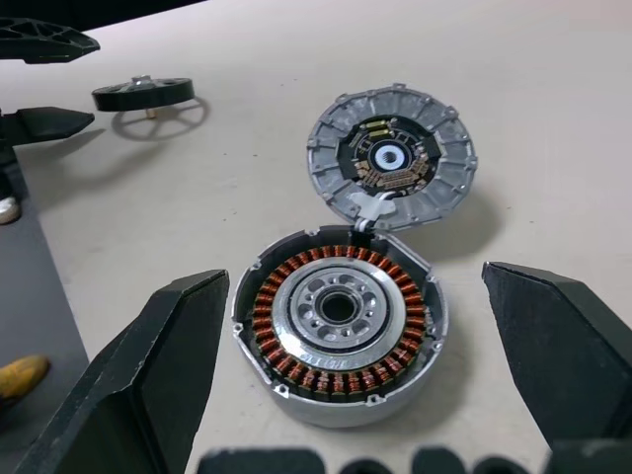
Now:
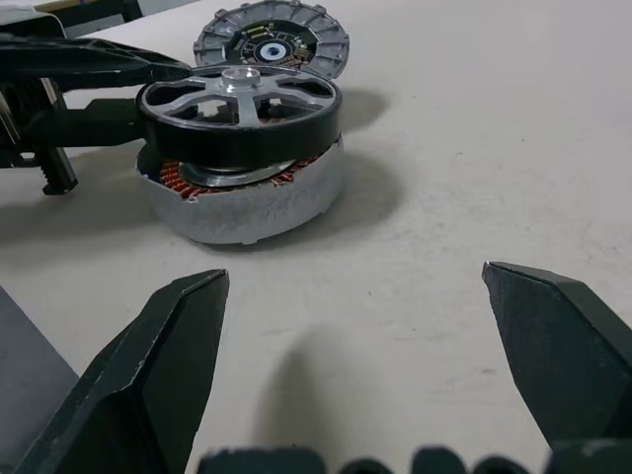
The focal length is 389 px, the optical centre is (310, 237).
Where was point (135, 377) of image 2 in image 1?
on the gripper
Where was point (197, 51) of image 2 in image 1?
[310, 147]
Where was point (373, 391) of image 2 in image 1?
out of view
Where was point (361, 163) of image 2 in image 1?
[455, 322]
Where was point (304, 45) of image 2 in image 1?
[425, 156]
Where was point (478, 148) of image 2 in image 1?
hidden
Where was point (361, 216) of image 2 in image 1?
[442, 411]
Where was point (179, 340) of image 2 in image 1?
on the gripper
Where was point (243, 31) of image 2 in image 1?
[362, 124]
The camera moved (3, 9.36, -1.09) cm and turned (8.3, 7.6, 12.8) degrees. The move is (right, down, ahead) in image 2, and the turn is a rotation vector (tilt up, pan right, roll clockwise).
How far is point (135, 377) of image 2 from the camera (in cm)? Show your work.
Same point in image 1: it moves with the camera, so can't triangulate
Depth by eye ≈ 5.8 cm
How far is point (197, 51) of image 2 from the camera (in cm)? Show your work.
Same point in image 1: (310, 147)
Lens distortion: small
Corrected for the turn = (310, 147) rotated by (-8.3, -7.6, -12.8) degrees = (245, 212)
Shift in y = 212 - 51 = 161 px
Pixels from centre = 212 - 237 = -25 px
Depth = (focal length × move down - pixels from centre × move ahead) / shift = (389 × 9.36 - (-25) × (-1.09)) / 161 = (3641.04 - 27.25) / 161 = 3613.79 / 161 = 22.4 cm
